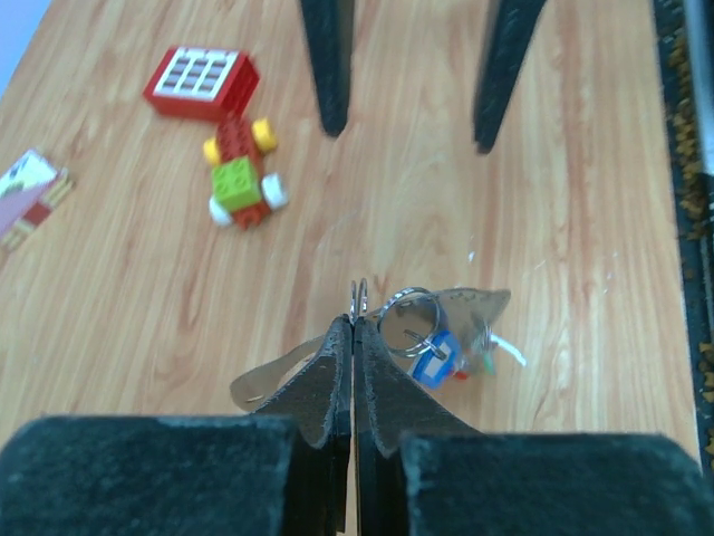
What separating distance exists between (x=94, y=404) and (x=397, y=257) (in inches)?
10.61

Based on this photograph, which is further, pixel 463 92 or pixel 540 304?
pixel 463 92

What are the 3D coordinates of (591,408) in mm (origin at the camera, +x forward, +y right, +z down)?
(299, 147, 88)

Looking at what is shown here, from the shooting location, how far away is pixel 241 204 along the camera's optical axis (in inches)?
15.18

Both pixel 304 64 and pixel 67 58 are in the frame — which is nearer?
pixel 304 64

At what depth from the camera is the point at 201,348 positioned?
380mm

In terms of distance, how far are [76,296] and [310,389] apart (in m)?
0.420

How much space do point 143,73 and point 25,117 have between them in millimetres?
153

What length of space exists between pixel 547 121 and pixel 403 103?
0.123m

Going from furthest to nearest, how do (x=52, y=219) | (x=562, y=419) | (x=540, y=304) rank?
(x=52, y=219), (x=540, y=304), (x=562, y=419)

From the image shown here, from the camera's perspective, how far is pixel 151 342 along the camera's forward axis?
39.4 cm

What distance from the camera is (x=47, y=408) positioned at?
393mm

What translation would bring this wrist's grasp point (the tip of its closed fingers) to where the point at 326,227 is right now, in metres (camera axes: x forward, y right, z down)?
(0.248, -0.024, -0.052)

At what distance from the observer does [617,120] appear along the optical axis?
0.373 metres

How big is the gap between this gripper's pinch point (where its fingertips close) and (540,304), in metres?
0.222

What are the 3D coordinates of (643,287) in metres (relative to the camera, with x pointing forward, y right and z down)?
(0.320, 0.191, 0.013)

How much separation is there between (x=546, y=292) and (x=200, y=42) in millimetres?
448

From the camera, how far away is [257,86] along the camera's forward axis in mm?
482

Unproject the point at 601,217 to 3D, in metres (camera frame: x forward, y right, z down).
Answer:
(0.345, 0.176, -0.037)

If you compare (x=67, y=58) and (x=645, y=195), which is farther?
(x=67, y=58)

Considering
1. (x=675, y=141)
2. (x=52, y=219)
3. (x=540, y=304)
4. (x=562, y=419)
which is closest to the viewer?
(x=562, y=419)

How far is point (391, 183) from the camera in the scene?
1.308ft

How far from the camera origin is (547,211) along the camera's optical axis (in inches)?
14.06

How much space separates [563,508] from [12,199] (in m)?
0.572

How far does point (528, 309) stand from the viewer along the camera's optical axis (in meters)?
0.332

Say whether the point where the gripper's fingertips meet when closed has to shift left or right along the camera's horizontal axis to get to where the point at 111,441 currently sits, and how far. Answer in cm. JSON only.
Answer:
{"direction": "left", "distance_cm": 1.6}

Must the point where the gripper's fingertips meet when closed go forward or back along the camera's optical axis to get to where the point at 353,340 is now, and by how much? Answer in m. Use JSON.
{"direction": "back", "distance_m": 0.022}
